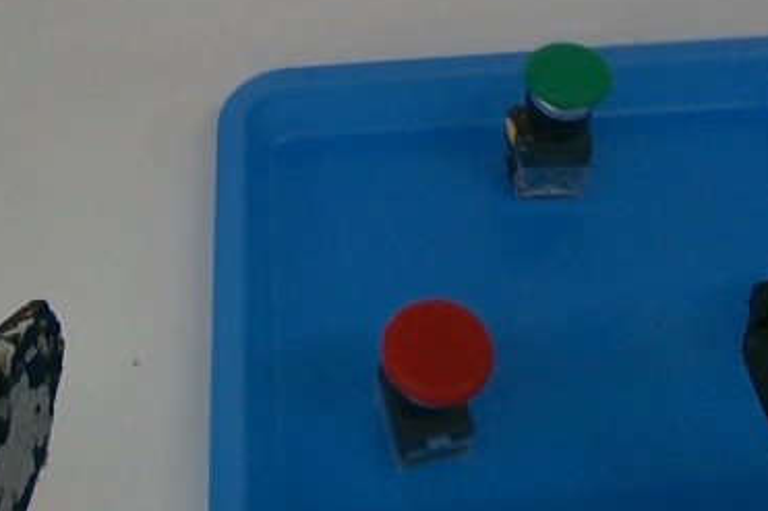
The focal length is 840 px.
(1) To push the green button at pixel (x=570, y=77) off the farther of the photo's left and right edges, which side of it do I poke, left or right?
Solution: Right
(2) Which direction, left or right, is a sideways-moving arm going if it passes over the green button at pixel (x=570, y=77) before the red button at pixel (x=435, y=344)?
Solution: Left
